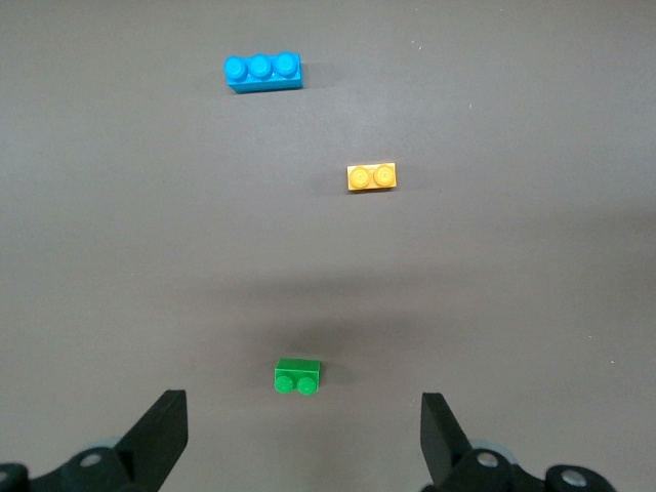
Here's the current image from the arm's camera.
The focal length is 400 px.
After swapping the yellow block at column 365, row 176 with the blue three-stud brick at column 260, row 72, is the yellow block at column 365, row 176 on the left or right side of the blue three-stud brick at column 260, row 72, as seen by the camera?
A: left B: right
A

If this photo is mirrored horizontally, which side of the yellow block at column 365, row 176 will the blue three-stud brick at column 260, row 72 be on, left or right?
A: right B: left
A

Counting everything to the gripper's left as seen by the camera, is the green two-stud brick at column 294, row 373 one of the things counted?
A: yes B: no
A

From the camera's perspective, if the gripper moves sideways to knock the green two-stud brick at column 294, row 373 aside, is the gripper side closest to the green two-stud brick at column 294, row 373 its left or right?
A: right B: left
B

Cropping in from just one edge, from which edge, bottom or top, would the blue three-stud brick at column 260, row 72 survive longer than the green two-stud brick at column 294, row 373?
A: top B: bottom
B

